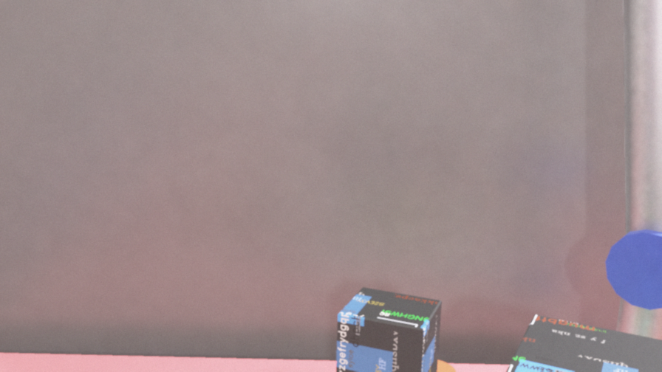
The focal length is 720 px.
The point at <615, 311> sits seven hundred forty-eight millimetres from the camera.
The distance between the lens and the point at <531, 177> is seven hundred twelve millimetres.
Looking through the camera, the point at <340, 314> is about three hundred fifty-two millimetres away.
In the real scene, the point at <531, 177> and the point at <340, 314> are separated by four hundred sixteen millimetres, point to point.
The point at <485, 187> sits seven hundred fifteen millimetres from the camera.
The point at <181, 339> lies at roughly seven hundred fifty-nine millimetres from the camera.
